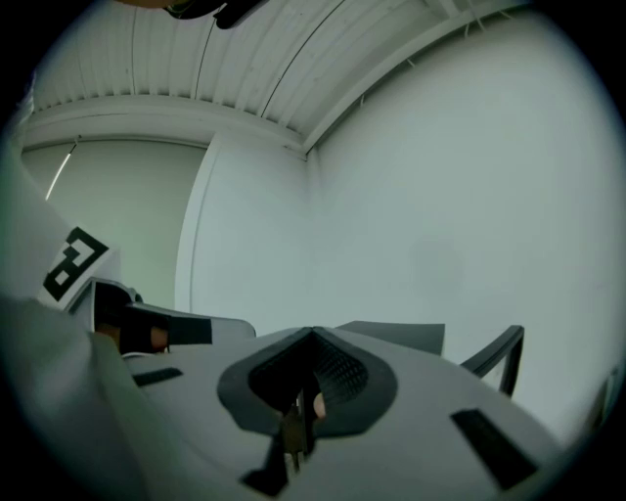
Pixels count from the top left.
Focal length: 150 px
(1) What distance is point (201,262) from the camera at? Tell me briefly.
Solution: The camera is 32.3 inches from point (201,262).
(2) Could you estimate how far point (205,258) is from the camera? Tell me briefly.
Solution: It's 33.2 inches away.
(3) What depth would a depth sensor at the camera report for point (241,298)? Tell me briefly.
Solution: Approximately 35.8 inches.
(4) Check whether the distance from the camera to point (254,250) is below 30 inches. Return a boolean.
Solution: False
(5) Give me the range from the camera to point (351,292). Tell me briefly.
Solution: 39.3 inches, roughly.
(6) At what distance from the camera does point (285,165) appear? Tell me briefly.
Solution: 55.8 inches.
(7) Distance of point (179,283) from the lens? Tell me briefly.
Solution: Estimated at 28.0 inches.
